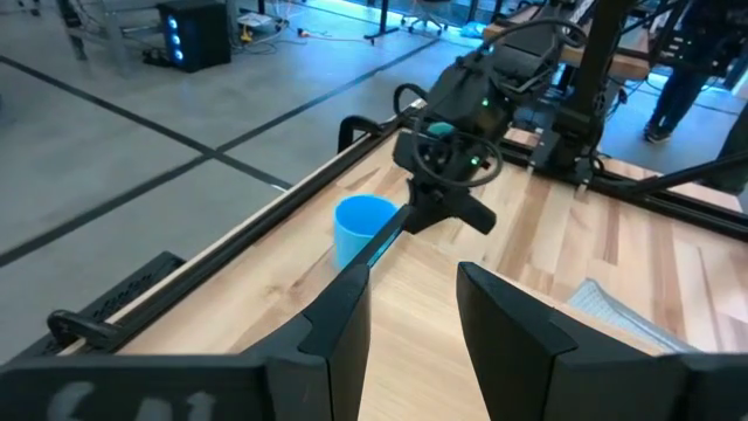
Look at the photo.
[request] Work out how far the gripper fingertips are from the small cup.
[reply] 15.9 inches
